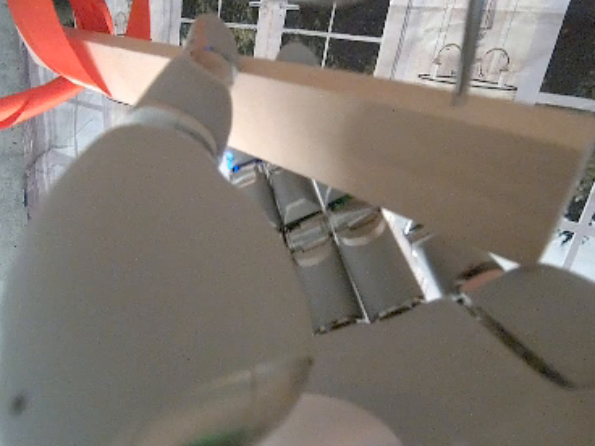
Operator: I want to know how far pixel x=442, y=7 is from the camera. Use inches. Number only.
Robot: 18
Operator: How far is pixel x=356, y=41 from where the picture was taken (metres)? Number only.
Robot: 0.51
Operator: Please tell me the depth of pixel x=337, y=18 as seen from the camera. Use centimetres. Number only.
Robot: 52
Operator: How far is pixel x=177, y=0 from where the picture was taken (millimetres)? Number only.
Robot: 610
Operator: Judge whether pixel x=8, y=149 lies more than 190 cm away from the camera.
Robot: No
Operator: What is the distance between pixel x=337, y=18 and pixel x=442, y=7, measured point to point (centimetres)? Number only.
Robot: 13
